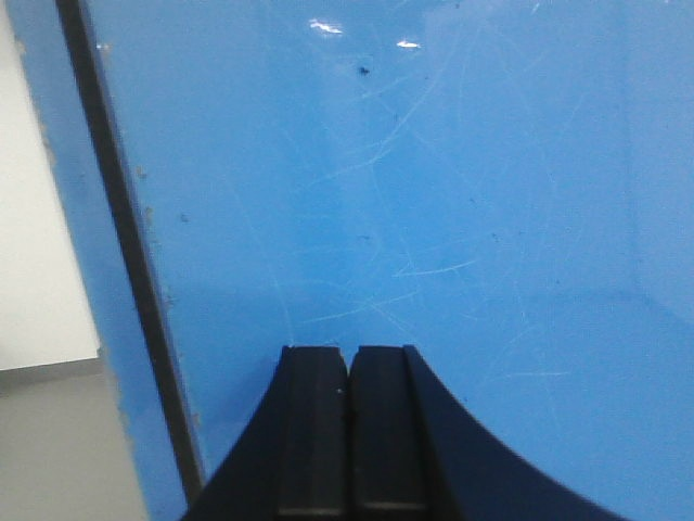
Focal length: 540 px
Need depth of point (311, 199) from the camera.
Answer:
About 12.0 cm.
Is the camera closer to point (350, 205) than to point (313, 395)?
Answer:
No.
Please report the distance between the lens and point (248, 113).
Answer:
About 11.6 cm.
